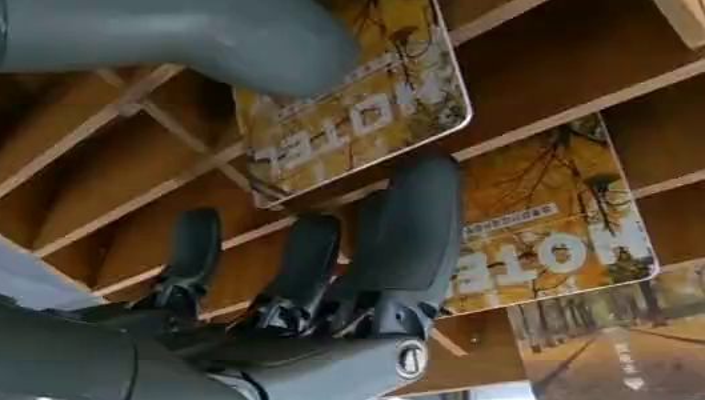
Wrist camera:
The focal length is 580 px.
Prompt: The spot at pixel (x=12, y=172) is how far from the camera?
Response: approx. 191 millimetres

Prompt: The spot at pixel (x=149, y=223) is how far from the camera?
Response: approx. 237 millimetres

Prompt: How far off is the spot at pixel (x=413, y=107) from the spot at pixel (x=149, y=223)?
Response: approx. 150 millimetres

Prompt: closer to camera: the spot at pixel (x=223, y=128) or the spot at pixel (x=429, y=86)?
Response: the spot at pixel (x=429, y=86)

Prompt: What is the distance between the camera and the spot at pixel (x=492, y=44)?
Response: approx. 160 millimetres

